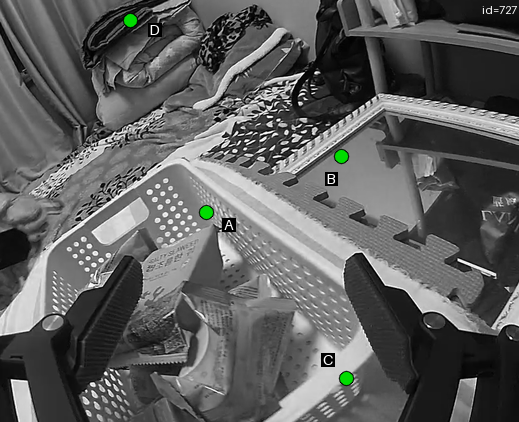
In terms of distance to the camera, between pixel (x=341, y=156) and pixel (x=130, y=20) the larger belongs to pixel (x=130, y=20).
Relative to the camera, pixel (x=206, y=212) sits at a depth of 34 cm.
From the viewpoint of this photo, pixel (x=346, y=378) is 11 cm away.
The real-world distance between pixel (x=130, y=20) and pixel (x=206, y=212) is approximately 116 cm.
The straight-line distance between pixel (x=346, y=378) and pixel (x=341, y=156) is 38 cm.
